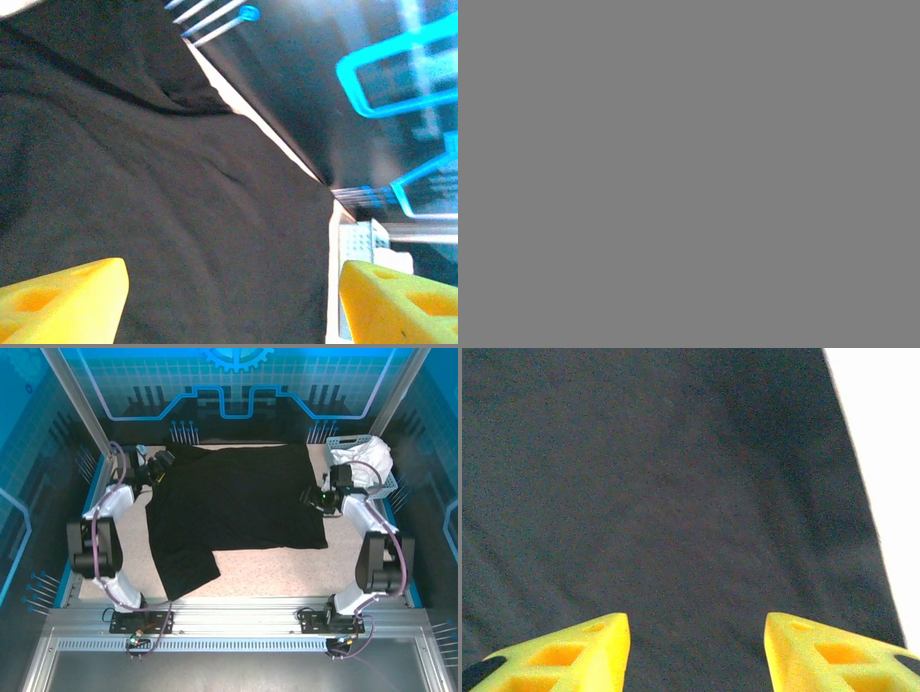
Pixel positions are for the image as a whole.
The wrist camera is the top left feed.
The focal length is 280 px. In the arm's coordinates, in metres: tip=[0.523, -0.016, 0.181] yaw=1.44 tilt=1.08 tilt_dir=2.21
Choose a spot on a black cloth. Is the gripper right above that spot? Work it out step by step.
Black cloth: at (178, 200)
Spot straight below the gripper: (38, 246)
Offset right in the picture ≈ 0.131 m
Offset up in the picture ≈ 0.044 m
Picture right, in the arm's axes = (cos(yaw), sin(yaw)) = (cos(1.44), sin(1.44)) = (0.130, 0.991)
Picture up, in the arm's axes = (-sin(yaw), cos(yaw)) = (-0.991, 0.130)
Move = offset right × picture right + offset up × picture up = 0.131 × (0.130, 0.991) + 0.044 × (-0.991, 0.130) = (-0.027, 0.136) m
New position = tip + move = (0.523, -0.016) + (-0.027, 0.136) = (0.496, 0.120) m
Length of the move = √((-0.027)² + 0.136²) = 0.139 m
Lined up (within 0.02 m)? 0.139 ≥ 0.02, so no
